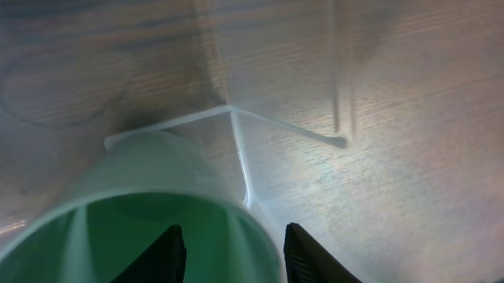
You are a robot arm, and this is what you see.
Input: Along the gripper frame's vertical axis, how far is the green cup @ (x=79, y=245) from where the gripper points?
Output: The gripper should go 27 millimetres down.
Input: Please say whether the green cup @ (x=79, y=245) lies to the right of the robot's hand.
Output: no
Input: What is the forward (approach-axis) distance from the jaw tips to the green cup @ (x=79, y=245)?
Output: 21 millimetres from the fingertips.
